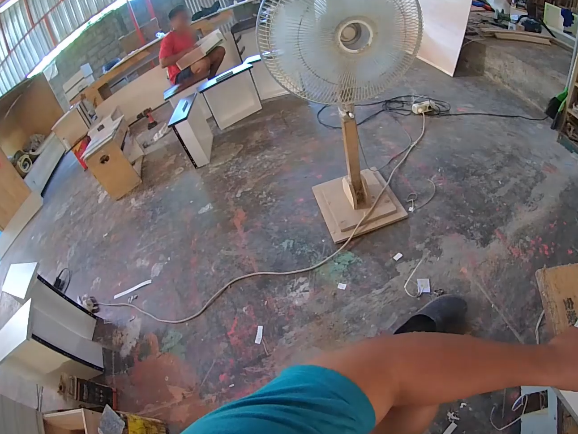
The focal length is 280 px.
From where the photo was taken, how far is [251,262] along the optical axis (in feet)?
3.689

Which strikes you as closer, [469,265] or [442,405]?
[442,405]

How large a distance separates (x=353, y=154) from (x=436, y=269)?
1.665 ft

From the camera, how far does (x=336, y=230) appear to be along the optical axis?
3.565 ft

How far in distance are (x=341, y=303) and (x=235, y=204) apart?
0.746 m

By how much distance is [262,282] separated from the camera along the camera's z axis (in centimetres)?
104.6

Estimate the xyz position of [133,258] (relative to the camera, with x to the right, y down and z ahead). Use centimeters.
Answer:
(-90.7, 21.5, 139.0)

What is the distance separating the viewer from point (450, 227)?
0.947m

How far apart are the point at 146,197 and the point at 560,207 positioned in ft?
7.851

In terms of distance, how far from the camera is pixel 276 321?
3.055ft

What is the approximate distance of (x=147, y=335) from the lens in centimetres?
104.5

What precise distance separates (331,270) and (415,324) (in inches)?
14.58

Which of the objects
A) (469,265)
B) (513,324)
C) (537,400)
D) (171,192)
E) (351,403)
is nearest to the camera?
(351,403)

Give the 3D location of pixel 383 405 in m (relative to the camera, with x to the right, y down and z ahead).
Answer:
(0.098, 0.212, 0.242)

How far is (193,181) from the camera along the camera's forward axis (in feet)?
5.417

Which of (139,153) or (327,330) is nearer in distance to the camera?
(327,330)

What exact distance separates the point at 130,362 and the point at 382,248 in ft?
4.023

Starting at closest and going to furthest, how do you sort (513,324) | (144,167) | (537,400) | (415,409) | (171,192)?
(415,409) → (537,400) → (513,324) → (171,192) → (144,167)

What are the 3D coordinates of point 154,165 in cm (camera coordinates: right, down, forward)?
(-107.0, -41.0, 197.2)

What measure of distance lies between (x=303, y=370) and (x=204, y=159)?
5.159ft

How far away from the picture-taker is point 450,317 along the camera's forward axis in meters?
0.661

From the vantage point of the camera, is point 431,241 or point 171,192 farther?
point 171,192

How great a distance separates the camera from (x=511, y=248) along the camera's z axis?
0.793 m
